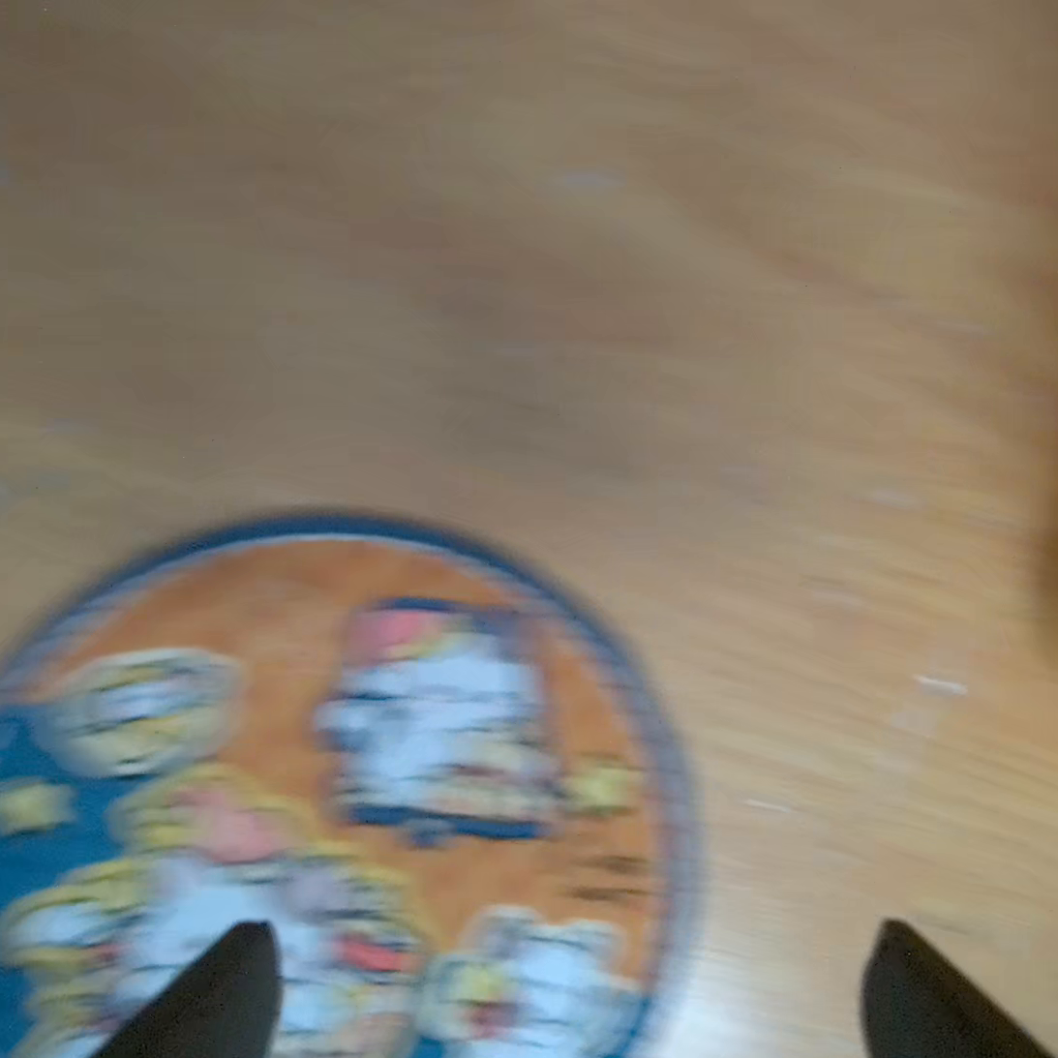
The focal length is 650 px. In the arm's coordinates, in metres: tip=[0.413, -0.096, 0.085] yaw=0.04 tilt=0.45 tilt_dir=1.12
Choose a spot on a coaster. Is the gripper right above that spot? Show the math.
Coaster: pixel (324, 728)
Where the gripper would land: (480, 771)
Error right in the image ≈ -0.038 m
Error up in the image ≈ 0.013 m
Image right, in the arm's axes = (cos(yaw), sin(yaw)) = (cos(0.04), sin(0.04)) = (0.999, 0.040)
Image up, in the arm's axes = (-sin(yaw), cos(yaw)) = (-0.040, 0.999)
Move = error right × image right + error up × image up = -0.038 × (0.999, 0.040) + 0.013 × (-0.040, 0.999) = (-0.038, 0.011) m
New position = tip + move = (0.413, -0.096) + (-0.038, 0.011) = (0.375, -0.085) m
Length of the move = √((-0.038)² + 0.011²) = 0.040 m
Lined up (within 0.02 m)? 0.040 ≥ 0.02, so no
